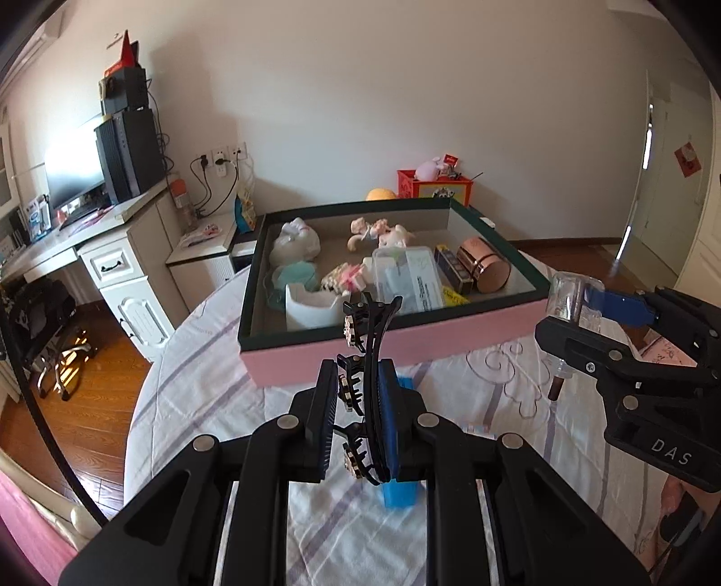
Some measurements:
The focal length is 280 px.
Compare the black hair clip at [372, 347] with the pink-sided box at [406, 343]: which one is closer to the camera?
The black hair clip.
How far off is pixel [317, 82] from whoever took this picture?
978 mm.
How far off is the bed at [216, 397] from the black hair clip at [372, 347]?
163 mm.
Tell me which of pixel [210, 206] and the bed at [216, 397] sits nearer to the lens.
The bed at [216, 397].
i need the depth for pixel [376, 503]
142 mm.
